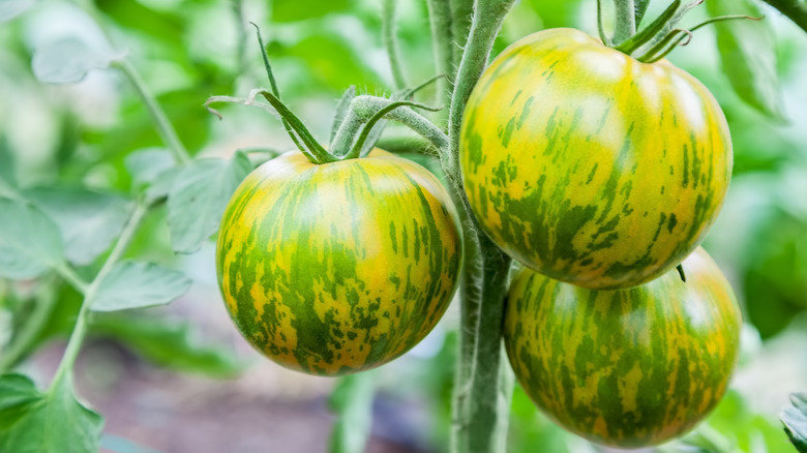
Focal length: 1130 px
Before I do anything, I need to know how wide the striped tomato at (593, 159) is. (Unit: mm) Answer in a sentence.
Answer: The striped tomato at (593, 159) is roughly 59 mm across.
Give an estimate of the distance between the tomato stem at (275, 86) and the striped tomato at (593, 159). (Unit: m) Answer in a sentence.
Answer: Measured in 3D, the distance from the tomato stem at (275, 86) to the striped tomato at (593, 159) is 0.08 m.
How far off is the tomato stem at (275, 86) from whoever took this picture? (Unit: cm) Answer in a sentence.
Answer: Along the camera's viewing axis, the tomato stem at (275, 86) is 26 cm out.
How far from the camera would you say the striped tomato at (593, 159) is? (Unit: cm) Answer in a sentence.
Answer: The z-distance from the camera to the striped tomato at (593, 159) is 24 cm.
